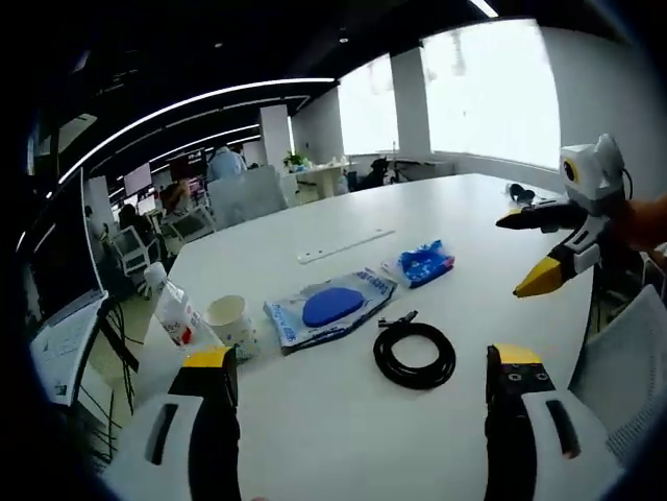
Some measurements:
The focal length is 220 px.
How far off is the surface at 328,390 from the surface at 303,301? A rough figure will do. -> 7 in
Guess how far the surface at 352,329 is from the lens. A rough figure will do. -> 13 in
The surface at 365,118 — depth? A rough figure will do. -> 137 in
